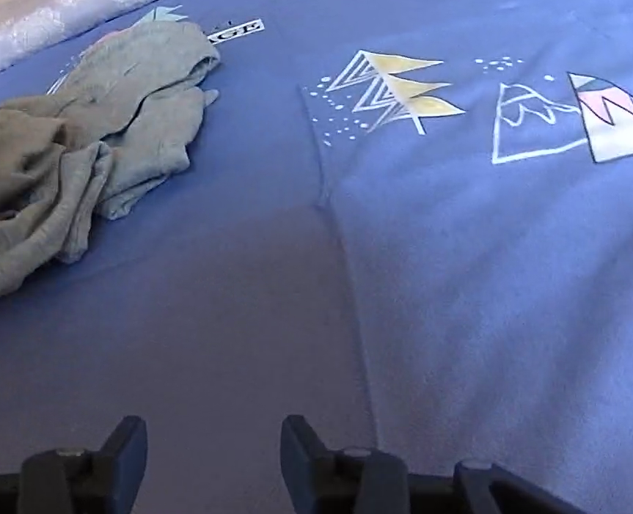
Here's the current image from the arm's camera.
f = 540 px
Given the spot at x=68, y=261 and the bed @ x=480, y=284, return the one farther from the camera.
The spot at x=68, y=261
I'd like to know which is nearer the camera: the spot at x=547, y=173 or the spot at x=93, y=236.
The spot at x=547, y=173
Seen from the camera, which is farther off, the spot at x=71, y=330 or the spot at x=361, y=84?
The spot at x=361, y=84
Range to the spot at x=430, y=297?
22.4 centimetres
